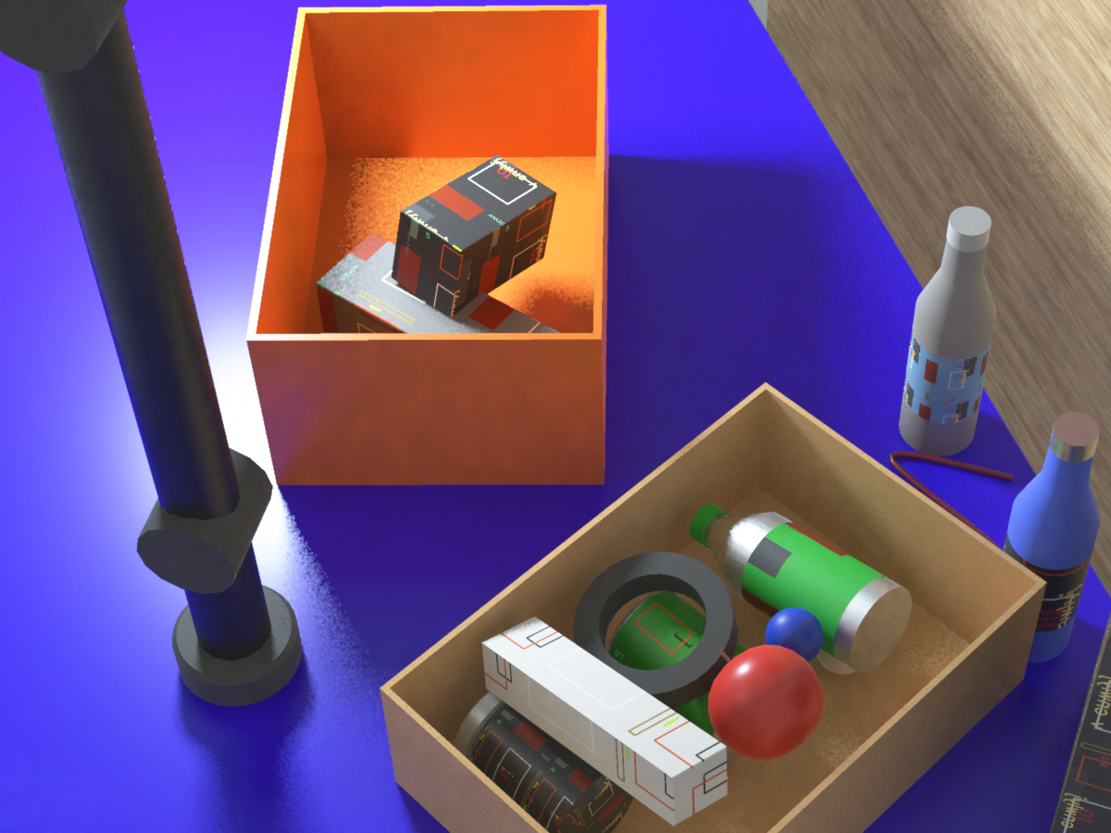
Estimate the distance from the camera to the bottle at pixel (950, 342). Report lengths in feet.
5.3

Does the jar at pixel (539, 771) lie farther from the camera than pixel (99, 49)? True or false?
true

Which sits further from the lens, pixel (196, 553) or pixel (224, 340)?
pixel (224, 340)

